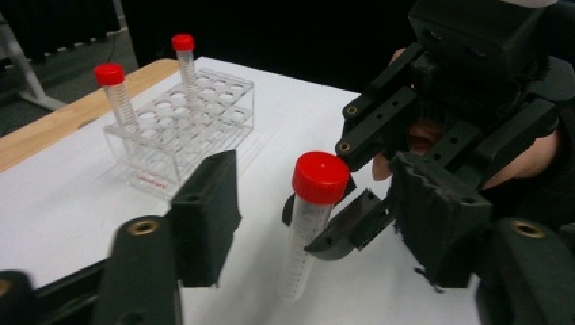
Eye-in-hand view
Prompt: Please verify whether the lens is less than 0.2 m from the point at (202, 117). (yes/no)
Response: No.

Prompt: At what distance from the camera does the point at (417, 268) appear? Report lengths in metres.
Response: 0.265

Prompt: I'd like the distance from the camera to the point at (391, 156). Report lengths in metres.
Response: 0.171

Prompt: Can you tell how far the point at (370, 88) is from the camera? Report lengths in metres.
Response: 0.159

Prompt: i need the depth for the point at (402, 182)
Report lengths in metres.
Response: 0.088

Prompt: Give me the depth of the point at (11, 148). Report lengths in metres.
Response: 0.378

Prompt: depth of the point at (243, 172)
Report lengths in metres.
Response: 0.347

